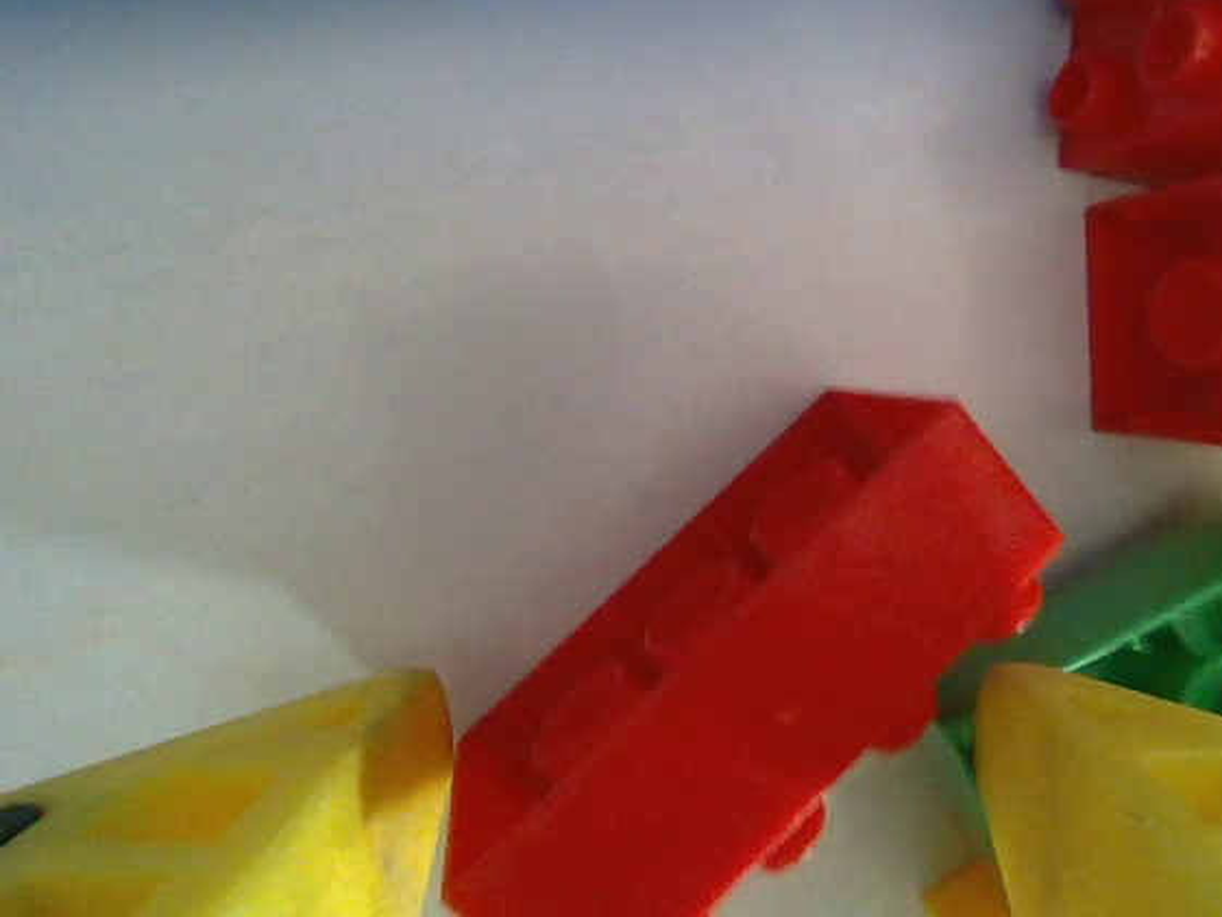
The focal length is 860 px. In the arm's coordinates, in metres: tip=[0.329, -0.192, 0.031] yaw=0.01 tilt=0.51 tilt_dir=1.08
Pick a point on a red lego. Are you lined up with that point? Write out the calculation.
Red lego: at (661, 763)
Where the gripper would land: (712, 711)
Error right in the picture ≈ -0.008 m
Error up in the picture ≈ 0.001 m
Picture right, in the arm's axes = (cos(yaw), sin(yaw)) = (cos(0.01), sin(0.01)) = (1.000, 0.010)
Picture up, in the arm's axes = (-sin(yaw), cos(yaw)) = (-0.010, 1.000)
Move = error right × picture right + error up × picture up = -0.008 × (1.000, 0.010) + 0.001 × (-0.010, 1.000) = (-0.008, 0.001) m
Target = tip + move = (0.329, -0.192) + (-0.008, 0.001) = (0.321, -0.191) m
Length of the move = √((-0.008)² + 0.001²) = 0.008 m
Lined up (within 0.02 m)? 0.008 < 0.02, so yes
